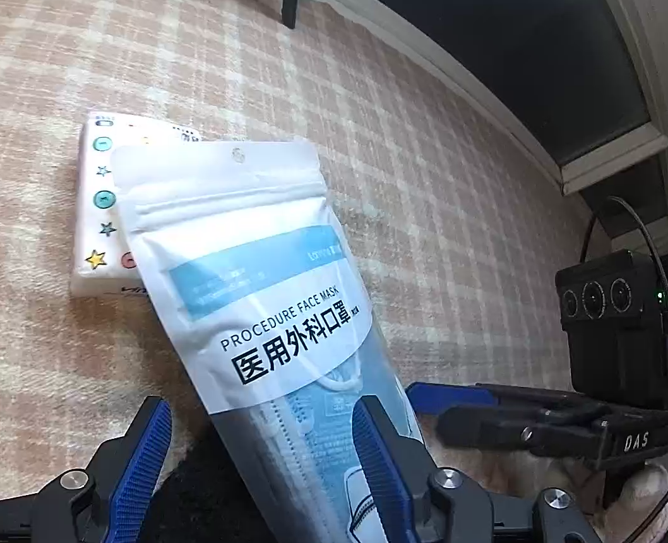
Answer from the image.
Query: Are the camera and the spot at pixel (228, 132) separated by more than 40 centimetres? Return a boolean.
Result: False
Query: How far is the spot at pixel (333, 127) located from the spot at pixel (502, 518)? Use a full sentence.
Result: Measured in 3D, the distance from the spot at pixel (333, 127) to the spot at pixel (502, 518) is 26.5 centimetres.
Query: For this image, is the camera closer to the spot at pixel (333, 127) or not, when compared with the spot at pixel (506, 9)? Return a boolean.
Result: True
Query: which is nearer, the spot at pixel (571, 214) or the spot at pixel (502, 518)
Use a full sentence.
Result: Between the spot at pixel (571, 214) and the spot at pixel (502, 518), the one that comes first in depth is the spot at pixel (502, 518).
Query: Out of the spot at pixel (103, 389) and the spot at pixel (485, 62), which one is the farther away? Use a full sentence.
Result: Looking at the spot at pixel (103, 389) and the spot at pixel (485, 62), the one further back is the spot at pixel (485, 62).
